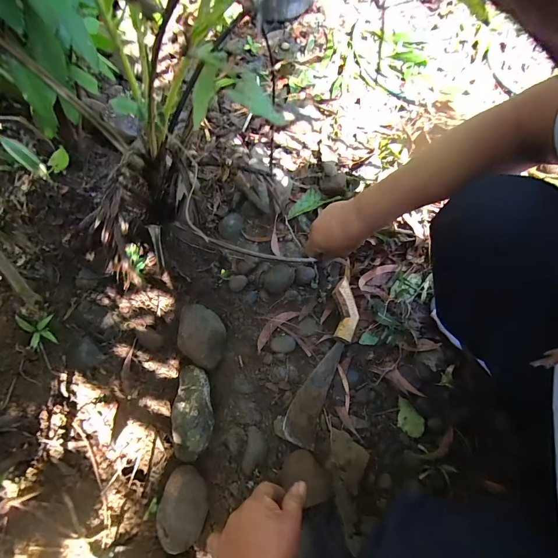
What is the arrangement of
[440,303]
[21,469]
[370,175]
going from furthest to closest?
[370,175] → [440,303] → [21,469]

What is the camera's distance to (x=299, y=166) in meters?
0.745

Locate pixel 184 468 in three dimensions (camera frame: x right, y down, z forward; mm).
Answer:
(-139, 278, 480)

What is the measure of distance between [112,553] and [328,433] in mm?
326

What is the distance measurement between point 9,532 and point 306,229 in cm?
62.2

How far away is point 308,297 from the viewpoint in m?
0.623

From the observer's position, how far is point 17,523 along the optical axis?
15.18 inches

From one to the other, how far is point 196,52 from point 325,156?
53.0 centimetres

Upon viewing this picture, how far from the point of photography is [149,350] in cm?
57.5

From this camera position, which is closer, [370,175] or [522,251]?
[522,251]

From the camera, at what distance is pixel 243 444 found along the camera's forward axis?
0.516m

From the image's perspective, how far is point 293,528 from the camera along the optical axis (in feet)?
1.084

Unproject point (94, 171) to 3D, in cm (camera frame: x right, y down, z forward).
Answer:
(-38.6, -22.5, 68.4)

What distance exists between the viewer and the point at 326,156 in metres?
0.712

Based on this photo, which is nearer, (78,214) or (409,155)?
(78,214)

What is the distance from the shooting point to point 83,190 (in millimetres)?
641

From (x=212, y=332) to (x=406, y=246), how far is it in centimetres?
40.1

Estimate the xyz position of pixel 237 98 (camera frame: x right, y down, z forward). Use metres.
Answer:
(-0.106, -0.460, 0.831)

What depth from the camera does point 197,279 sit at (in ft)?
2.120

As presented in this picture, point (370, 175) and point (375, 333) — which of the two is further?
point (370, 175)

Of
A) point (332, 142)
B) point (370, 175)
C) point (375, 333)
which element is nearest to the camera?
point (375, 333)

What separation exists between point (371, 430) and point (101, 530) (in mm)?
405

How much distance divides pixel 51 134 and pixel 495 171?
667mm
